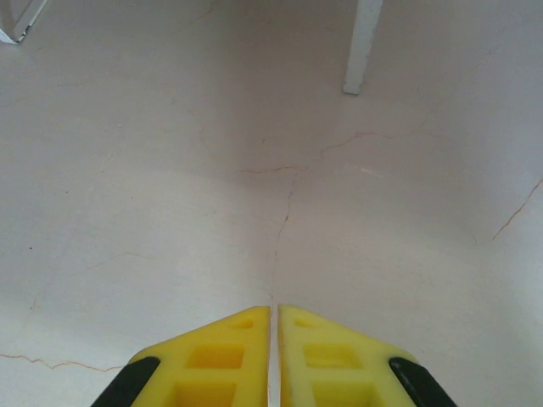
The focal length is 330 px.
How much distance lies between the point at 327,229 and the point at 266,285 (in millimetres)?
50

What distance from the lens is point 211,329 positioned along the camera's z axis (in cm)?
7.5

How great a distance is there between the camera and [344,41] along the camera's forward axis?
0.25 meters

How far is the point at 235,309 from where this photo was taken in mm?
194

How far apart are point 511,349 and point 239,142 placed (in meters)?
0.20

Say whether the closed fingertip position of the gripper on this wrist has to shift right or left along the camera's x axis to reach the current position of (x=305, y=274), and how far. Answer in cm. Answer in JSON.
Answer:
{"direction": "right", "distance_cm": 1.9}

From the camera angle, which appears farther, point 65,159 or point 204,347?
point 65,159

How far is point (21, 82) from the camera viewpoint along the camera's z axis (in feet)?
0.87

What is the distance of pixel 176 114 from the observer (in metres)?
0.24

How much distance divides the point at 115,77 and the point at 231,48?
0.09 m

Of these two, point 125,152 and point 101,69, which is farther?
point 101,69

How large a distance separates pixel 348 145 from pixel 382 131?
25 mm

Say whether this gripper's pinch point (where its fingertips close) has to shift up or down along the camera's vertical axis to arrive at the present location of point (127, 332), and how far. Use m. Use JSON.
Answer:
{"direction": "down", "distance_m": 0.042}

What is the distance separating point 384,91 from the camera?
0.23m

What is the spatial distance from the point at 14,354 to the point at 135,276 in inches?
3.21

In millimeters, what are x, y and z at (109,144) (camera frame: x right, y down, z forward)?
(-115, -42, 238)

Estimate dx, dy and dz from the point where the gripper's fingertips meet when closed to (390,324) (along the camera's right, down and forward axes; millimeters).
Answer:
(66, 34, 91)

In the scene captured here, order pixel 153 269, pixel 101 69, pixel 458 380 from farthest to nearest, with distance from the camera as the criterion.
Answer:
1. pixel 101 69
2. pixel 153 269
3. pixel 458 380

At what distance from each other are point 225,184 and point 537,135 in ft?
0.67

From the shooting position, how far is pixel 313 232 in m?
0.20

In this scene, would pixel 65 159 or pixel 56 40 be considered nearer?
pixel 65 159

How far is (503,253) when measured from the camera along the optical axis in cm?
19.2

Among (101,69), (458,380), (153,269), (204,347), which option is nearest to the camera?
(204,347)

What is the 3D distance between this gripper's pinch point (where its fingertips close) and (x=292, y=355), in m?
0.03

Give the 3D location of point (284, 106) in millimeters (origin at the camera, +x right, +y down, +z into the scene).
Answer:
(10, -69, 237)

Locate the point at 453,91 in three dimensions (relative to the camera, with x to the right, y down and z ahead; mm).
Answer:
(127, -78, 229)

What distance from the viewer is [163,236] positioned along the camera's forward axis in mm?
212
